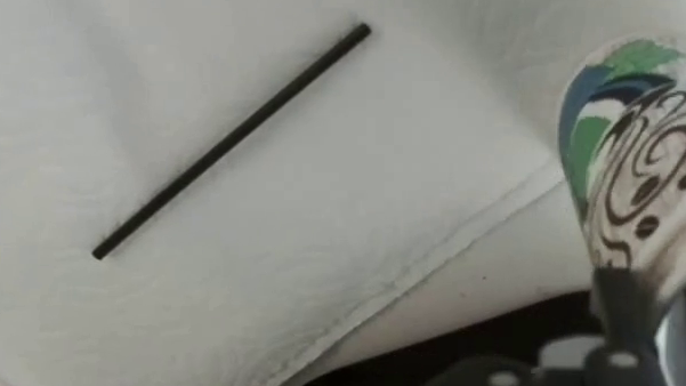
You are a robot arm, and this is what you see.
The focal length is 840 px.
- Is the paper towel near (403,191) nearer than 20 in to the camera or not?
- Yes
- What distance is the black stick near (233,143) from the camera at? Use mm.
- 276 mm
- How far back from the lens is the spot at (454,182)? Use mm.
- 281 mm
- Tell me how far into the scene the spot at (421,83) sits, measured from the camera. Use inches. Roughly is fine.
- 10 in
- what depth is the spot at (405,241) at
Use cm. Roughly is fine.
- 29 cm
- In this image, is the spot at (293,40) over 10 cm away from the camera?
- Yes
